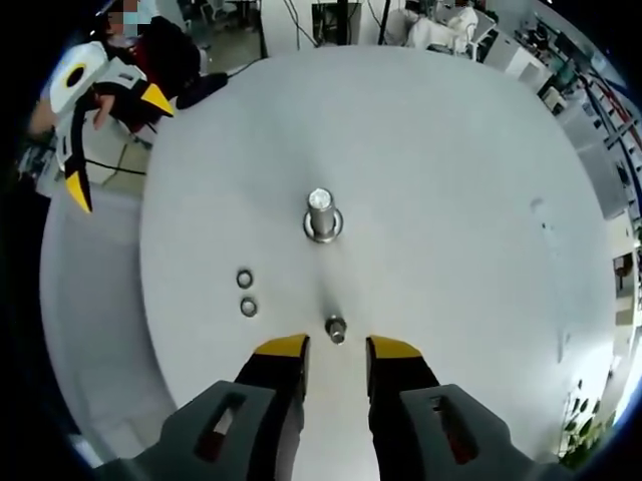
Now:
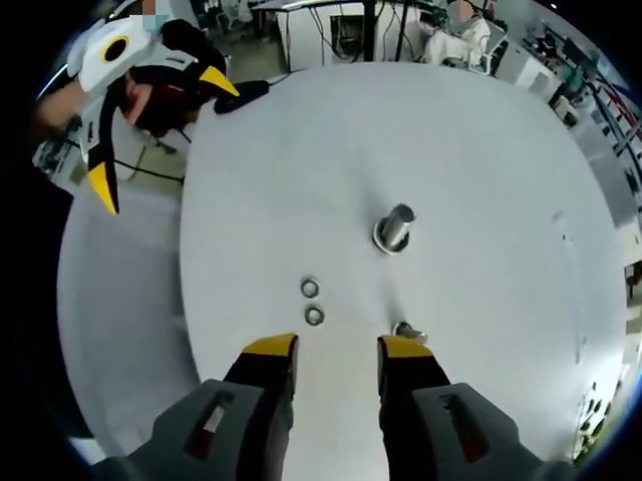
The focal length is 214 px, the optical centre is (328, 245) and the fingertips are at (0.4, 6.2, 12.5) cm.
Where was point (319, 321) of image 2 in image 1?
[253, 312]
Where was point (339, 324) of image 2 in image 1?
[273, 315]
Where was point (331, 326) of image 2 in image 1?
[265, 317]
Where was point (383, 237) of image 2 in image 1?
[314, 226]
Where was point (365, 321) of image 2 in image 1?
[299, 312]
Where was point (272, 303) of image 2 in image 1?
[212, 294]
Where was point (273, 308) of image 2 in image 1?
[213, 299]
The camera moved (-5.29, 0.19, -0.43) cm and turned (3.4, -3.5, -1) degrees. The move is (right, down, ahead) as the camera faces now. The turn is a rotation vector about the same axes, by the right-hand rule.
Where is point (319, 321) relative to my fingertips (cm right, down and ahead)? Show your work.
Same point in image 1: (253, 312)
Lens distortion: too large to triangulate
Estimated depth: about 19.5 cm
Right of the camera: about -0.9 cm
Down from the camera: about 7.2 cm
Offset = (right, down, depth) - fingertips = (-0.9, 7.2, 19.5) - (0.4, 6.2, 12.5) = (-1.3, 1.0, 7.0) cm
Would the fingertips close on that exact spot? no
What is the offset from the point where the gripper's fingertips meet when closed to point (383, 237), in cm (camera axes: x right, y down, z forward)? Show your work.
Same point in image 1: (314, 226)
Lens distortion: small
Without the rotation = (314, 226) rotated by (-3.4, 3.5, 1) degrees = (327, 239)
Shift in x = 327 - 383 = -56 px
Pixels from centre = 327 - 328 = -1 px
Depth = (focal length * move right - pixels from centre * move ahead) / shift = (214 * (-5.29) - (-1) * (-0.43)) / (-56) = (-1132.06 - 0.43) / (-56) = -1132.49 / (-56) = 20.2 cm
Right of the camera: about 5.4 cm
Down from the camera: about -0.8 cm
Offset = (right, down, depth) - fingertips = (5.4, -0.8, 20.2) - (0.4, 6.2, 12.5) = (5.0, -7.0, 7.7) cm
Would the fingertips close on that exact spot? no
